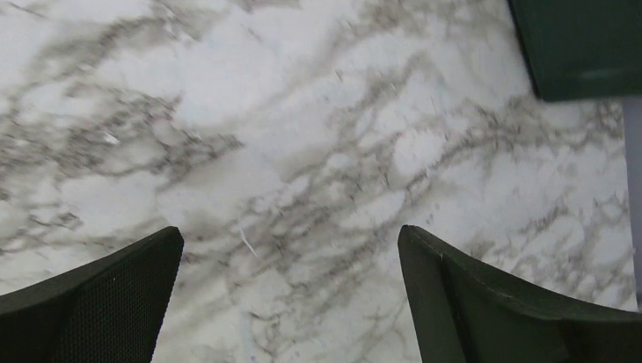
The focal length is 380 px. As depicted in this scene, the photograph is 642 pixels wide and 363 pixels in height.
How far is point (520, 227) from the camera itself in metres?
0.456

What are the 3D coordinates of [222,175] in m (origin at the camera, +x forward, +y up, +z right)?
(0.283, 0.005, -0.074)

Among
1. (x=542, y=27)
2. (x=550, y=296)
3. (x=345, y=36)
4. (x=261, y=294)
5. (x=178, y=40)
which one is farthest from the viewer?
(x=542, y=27)

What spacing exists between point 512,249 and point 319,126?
28.9 centimetres

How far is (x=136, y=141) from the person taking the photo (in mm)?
254

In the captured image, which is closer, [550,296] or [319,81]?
[550,296]

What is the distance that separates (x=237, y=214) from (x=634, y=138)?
603 millimetres

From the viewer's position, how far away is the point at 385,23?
0.349 meters

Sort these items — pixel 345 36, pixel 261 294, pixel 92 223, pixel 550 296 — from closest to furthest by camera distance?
pixel 550 296, pixel 92 223, pixel 261 294, pixel 345 36

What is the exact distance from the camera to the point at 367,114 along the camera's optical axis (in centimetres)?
34.3

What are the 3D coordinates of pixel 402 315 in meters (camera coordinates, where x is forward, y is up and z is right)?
(0.374, -0.132, 0.079)

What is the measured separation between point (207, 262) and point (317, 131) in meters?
0.137

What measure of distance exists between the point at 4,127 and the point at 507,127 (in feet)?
1.490

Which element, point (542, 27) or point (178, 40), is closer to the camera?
point (178, 40)

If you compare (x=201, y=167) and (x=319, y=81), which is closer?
(x=201, y=167)

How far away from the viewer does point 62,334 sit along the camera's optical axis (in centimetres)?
7.2

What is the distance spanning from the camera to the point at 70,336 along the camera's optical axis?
7.5 cm

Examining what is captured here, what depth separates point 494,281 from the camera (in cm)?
9.1

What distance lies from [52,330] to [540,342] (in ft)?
0.289

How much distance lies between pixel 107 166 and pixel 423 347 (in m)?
0.222

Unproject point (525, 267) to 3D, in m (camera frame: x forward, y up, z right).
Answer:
(0.465, -0.104, 0.247)

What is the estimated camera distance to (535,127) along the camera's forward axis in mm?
460

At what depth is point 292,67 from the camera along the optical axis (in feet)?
1.006
